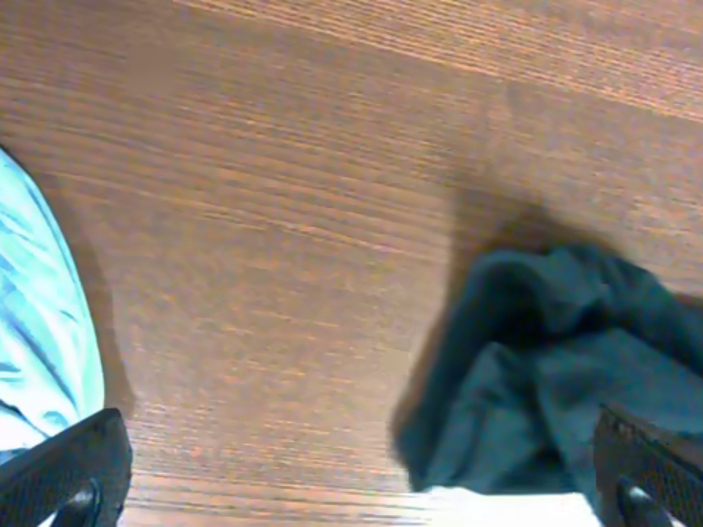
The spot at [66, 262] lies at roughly 239 mm from the camera.
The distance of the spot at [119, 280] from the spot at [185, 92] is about 103 mm.
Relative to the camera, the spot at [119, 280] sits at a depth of 250 mm.
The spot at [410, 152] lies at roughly 254 mm from the camera.
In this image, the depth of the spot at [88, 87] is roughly 241 mm.
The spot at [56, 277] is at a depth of 237 mm.
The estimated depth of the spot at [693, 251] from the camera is 271 mm.
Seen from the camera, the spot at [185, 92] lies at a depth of 244 mm.
